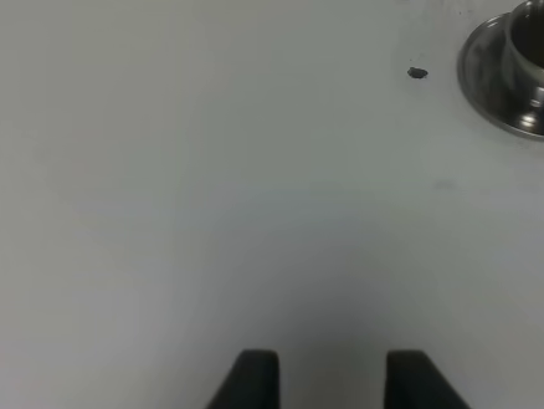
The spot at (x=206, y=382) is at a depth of 317 millimetres.
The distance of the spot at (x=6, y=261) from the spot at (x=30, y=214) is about 26 millimetres.
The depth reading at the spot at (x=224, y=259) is 350 millimetres.
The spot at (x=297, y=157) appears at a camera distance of 382 millimetres.
